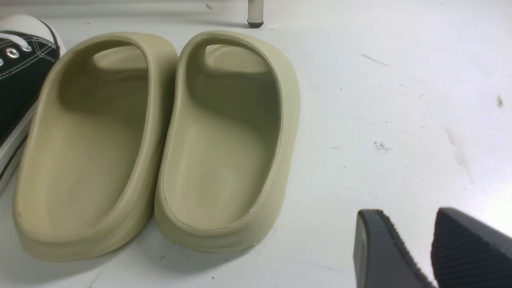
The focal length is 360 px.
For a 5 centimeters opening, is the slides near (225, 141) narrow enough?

No.

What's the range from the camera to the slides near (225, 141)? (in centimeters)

About 30 centimeters from the camera.

